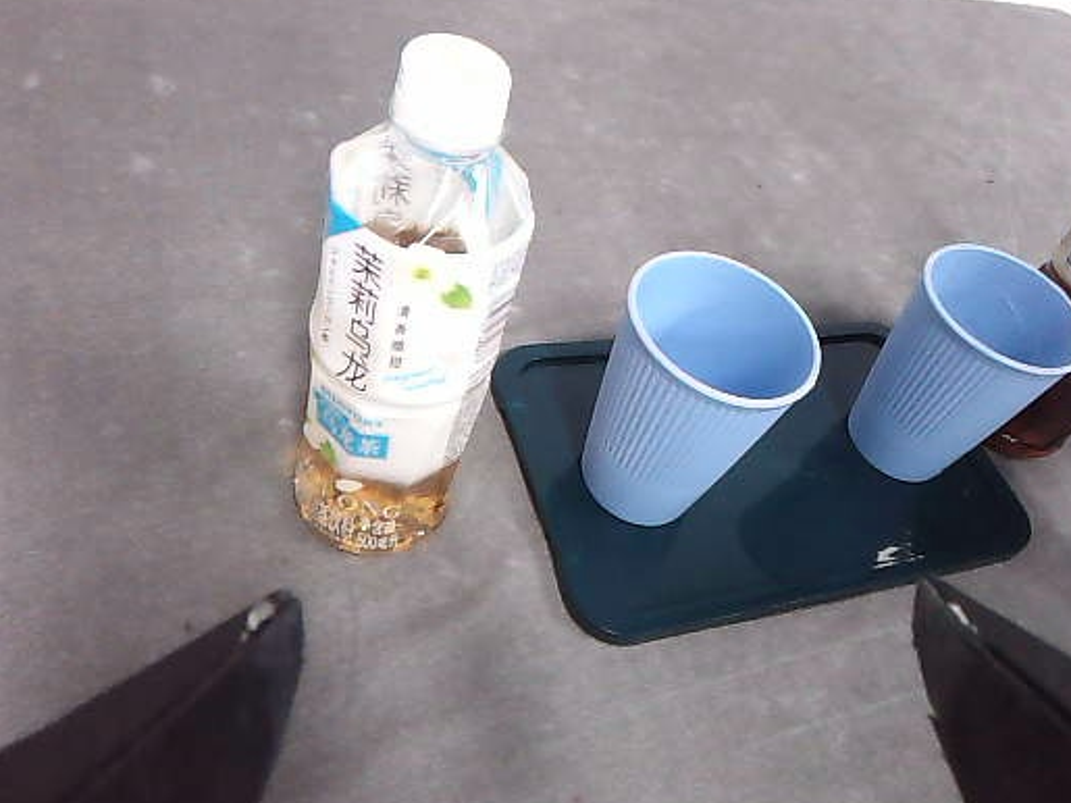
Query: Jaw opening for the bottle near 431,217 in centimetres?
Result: Roughly 5.8 cm.
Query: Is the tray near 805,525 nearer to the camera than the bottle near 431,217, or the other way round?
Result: It's the bottle.
